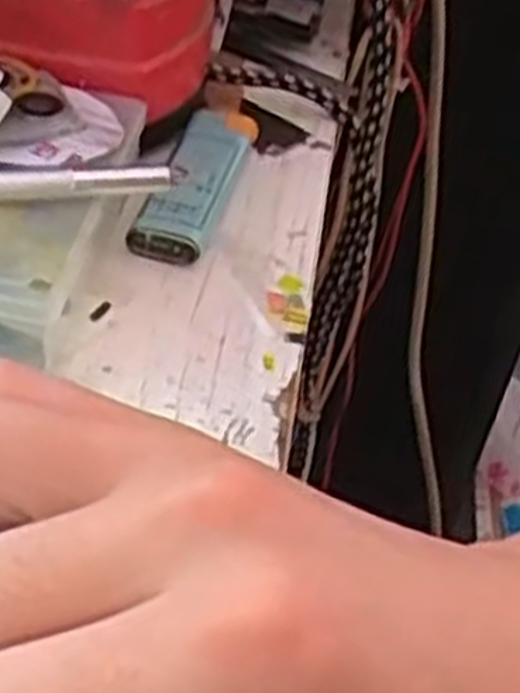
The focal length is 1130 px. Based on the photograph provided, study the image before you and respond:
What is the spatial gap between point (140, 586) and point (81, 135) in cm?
18.4

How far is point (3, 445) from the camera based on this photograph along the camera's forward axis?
0.19m

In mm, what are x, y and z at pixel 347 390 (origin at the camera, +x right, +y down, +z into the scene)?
(47, 24, 616)

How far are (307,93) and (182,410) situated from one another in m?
0.17

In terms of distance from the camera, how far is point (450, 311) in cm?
92.6

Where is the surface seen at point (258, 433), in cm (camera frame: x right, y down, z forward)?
(0.0, 2.2, 28.5)

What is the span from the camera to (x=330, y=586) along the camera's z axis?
17.5cm

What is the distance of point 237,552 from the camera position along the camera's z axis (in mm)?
170

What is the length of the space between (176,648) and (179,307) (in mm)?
168

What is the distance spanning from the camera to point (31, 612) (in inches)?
6.78

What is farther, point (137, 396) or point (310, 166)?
point (310, 166)

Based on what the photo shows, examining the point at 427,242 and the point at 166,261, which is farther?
the point at 427,242

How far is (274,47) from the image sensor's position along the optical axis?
449 mm

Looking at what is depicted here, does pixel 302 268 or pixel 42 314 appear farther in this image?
pixel 302 268

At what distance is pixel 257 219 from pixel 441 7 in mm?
350

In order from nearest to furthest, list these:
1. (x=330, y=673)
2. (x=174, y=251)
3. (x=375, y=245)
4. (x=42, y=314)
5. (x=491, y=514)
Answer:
1. (x=330, y=673)
2. (x=42, y=314)
3. (x=174, y=251)
4. (x=375, y=245)
5. (x=491, y=514)

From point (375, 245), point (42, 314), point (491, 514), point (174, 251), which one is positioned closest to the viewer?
point (42, 314)

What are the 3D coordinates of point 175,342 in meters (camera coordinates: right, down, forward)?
(-0.023, -0.001, 0.306)

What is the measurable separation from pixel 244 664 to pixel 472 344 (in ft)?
2.65

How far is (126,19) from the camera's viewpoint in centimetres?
34.1

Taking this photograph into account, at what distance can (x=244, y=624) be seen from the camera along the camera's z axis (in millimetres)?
160

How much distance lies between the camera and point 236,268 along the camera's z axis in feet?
1.10

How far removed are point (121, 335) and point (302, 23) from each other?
0.624 feet
